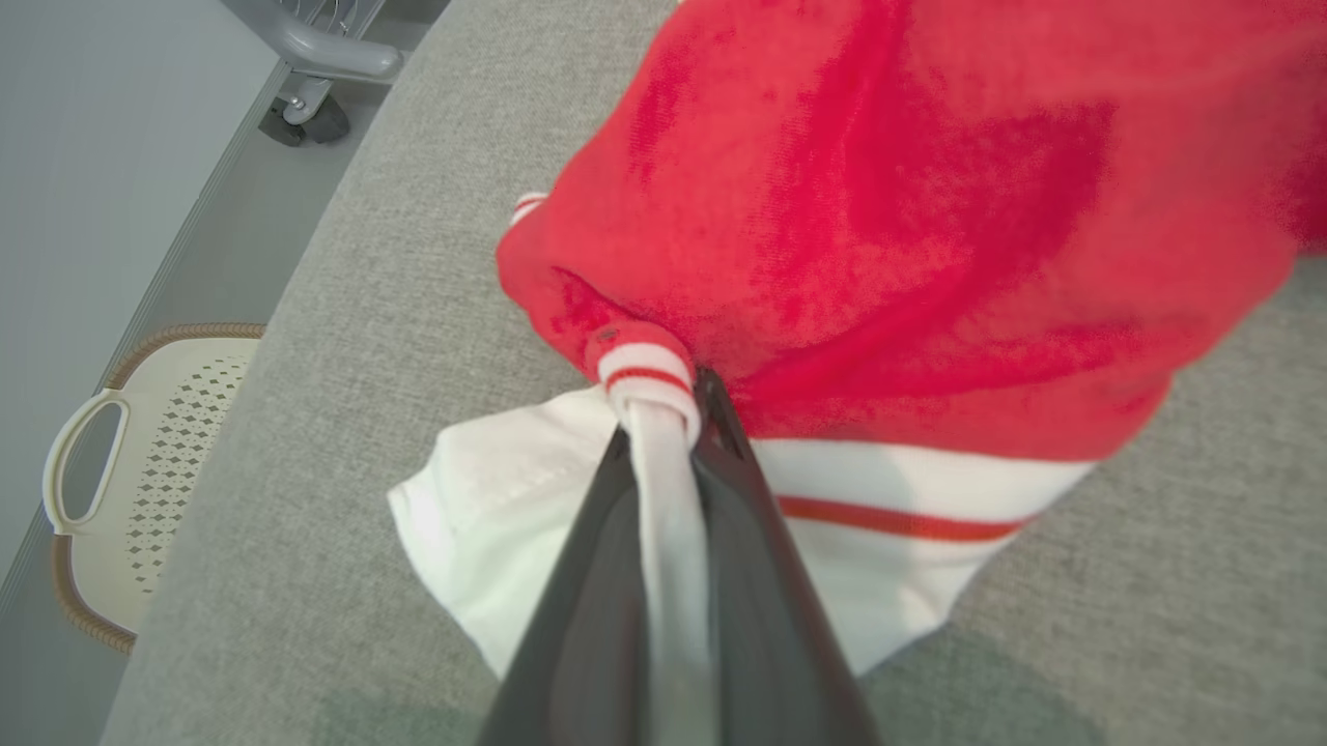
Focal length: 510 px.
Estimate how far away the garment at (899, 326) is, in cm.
9.0
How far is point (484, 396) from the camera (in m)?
0.114
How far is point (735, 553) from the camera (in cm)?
6.6
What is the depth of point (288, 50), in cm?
55.6
